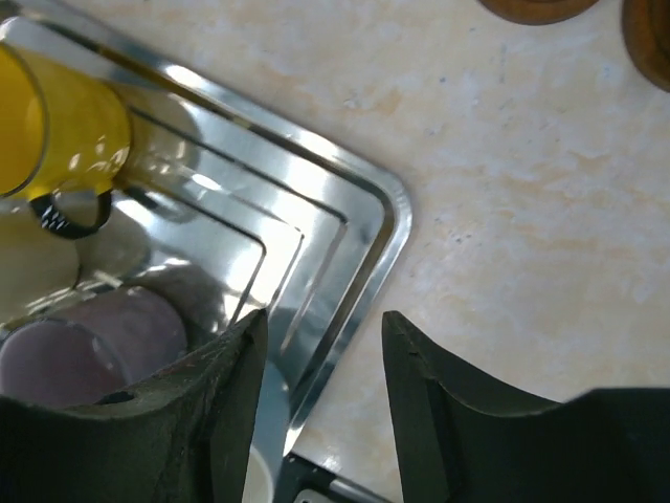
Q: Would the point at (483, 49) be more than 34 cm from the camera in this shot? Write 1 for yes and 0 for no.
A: 0
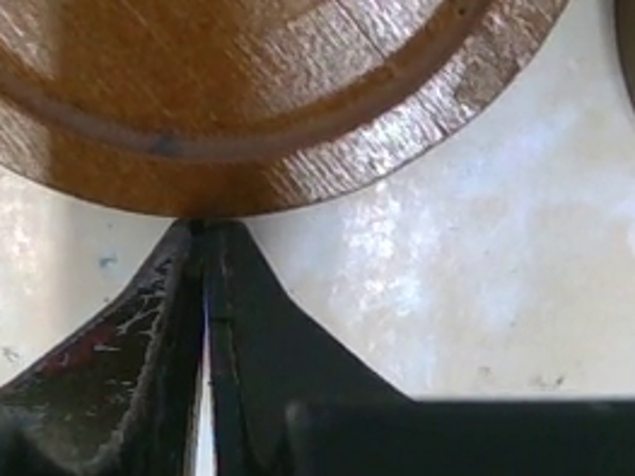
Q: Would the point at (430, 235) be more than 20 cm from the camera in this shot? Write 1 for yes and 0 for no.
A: 0
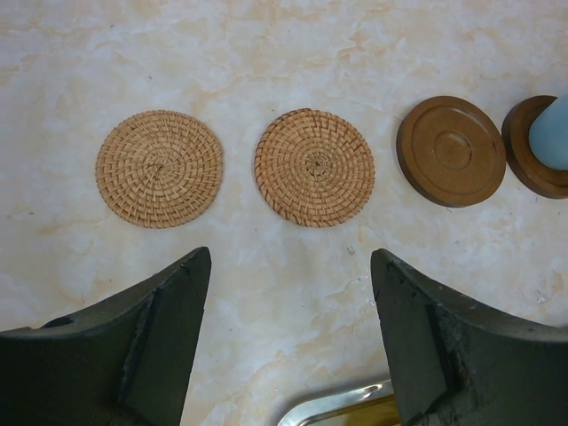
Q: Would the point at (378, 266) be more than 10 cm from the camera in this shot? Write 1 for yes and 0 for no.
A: 1
